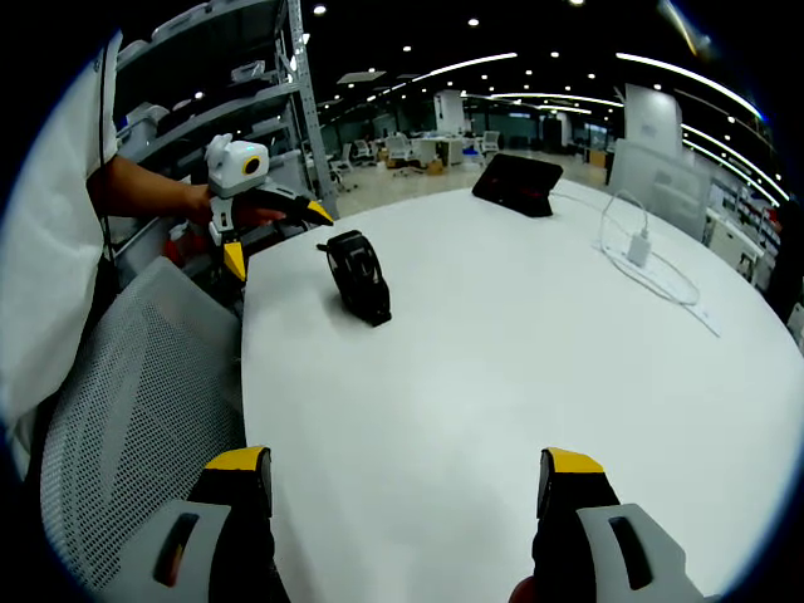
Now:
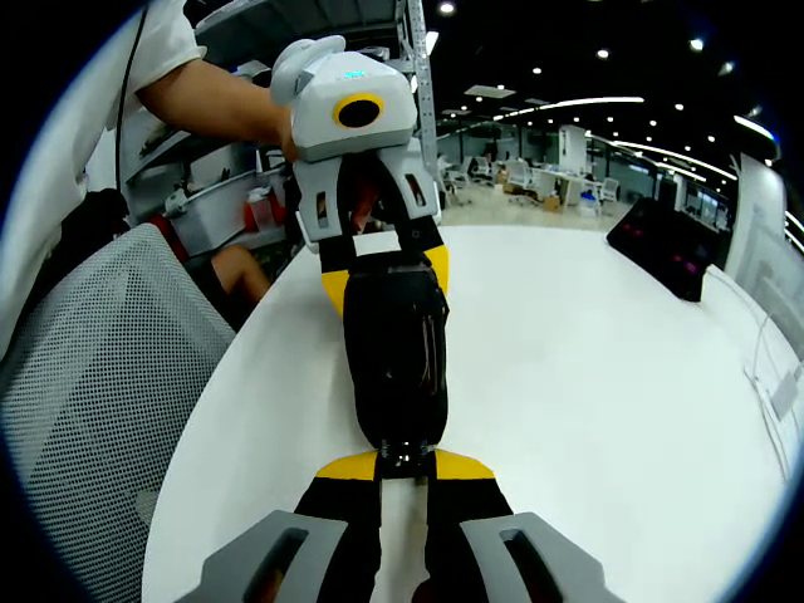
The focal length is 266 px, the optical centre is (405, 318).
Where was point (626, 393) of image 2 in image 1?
[483, 272]
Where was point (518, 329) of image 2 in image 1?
[413, 261]
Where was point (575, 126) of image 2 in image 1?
[450, 89]
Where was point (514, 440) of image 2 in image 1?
[425, 302]
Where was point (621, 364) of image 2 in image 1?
[478, 261]
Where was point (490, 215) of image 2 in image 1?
[377, 193]
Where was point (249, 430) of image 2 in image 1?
[291, 351]
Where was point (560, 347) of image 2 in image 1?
[439, 262]
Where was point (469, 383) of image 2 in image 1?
[395, 289]
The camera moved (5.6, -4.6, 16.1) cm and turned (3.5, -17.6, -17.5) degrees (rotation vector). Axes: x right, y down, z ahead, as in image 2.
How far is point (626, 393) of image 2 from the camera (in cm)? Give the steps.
Match in image 1: (483, 272)
Lens distortion: too large to triangulate
Estimated depth: about 13.5 cm
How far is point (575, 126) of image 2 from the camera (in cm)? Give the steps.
Match in image 1: (450, 89)
Lens distortion: too large to triangulate
Estimated depth: about 339.9 cm
